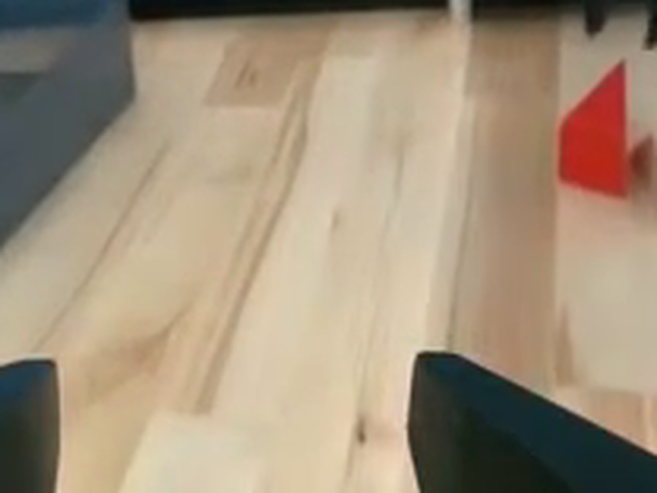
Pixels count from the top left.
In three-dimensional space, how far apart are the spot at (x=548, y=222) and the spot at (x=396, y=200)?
Around 6.2 centimeters.
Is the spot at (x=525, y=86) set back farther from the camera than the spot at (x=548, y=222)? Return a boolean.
True
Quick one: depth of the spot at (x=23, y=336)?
Its depth is about 39.9 centimeters.
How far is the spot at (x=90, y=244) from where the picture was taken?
Estimated at 44.4 centimeters.
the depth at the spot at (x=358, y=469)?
Depth: 33.5 centimeters.
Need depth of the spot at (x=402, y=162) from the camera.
It's about 47.7 centimeters away.
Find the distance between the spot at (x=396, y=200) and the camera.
Roughly 45.2 centimeters from the viewpoint.
